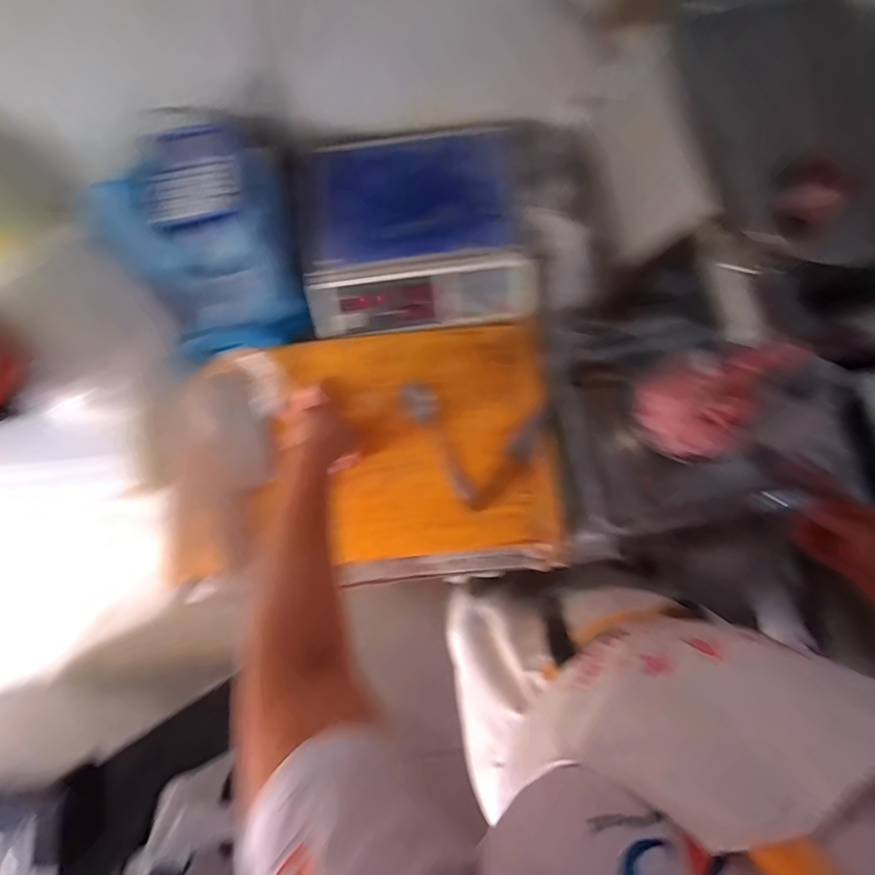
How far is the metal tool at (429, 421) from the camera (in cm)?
70.0
